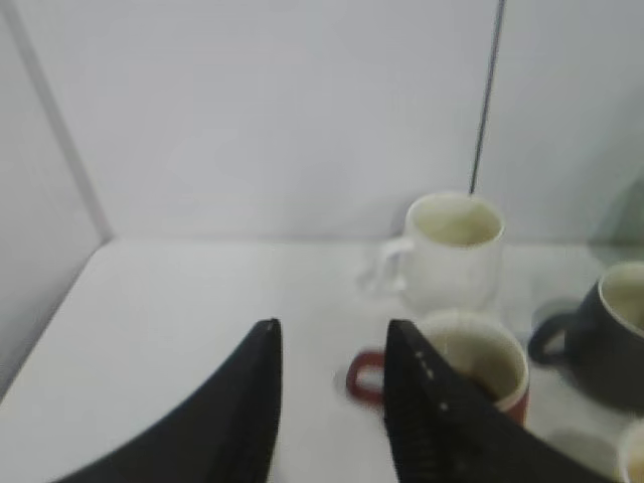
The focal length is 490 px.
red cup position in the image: <482, 365>
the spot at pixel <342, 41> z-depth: 398 millimetres
